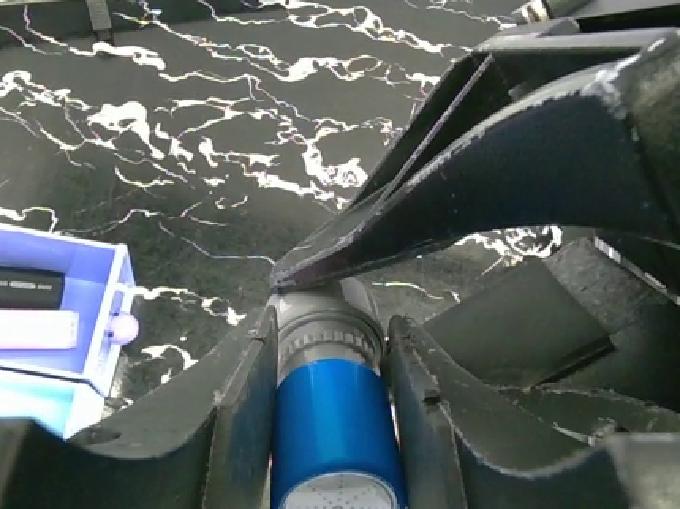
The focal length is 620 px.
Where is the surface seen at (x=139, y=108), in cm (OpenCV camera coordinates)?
(-14.5, -10.6, 44.6)

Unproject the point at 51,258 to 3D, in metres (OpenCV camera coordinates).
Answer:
(-0.171, 0.002, 0.366)

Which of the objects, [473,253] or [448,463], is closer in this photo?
[448,463]

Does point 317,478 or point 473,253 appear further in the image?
point 473,253

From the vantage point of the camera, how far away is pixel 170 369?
39.6cm

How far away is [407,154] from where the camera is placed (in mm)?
161

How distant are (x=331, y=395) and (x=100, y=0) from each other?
0.401m

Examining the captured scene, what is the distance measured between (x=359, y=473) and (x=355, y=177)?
36.6cm

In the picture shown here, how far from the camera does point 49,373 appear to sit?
0.312m

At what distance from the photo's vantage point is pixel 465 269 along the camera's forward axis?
46.6 cm

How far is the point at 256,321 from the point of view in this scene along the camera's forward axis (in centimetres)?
13.9

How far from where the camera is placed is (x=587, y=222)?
84 mm

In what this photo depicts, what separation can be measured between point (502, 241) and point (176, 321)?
0.825ft

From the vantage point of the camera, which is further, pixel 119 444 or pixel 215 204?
pixel 215 204

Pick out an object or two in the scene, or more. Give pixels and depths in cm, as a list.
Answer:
- blue plastic cylinder [337, 443]: 11.9 cm
- part-filled translucent purple bin [100, 340]: 32.1 cm

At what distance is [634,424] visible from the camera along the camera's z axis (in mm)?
110

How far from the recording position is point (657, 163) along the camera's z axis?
0.065m

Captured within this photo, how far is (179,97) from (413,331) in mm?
374
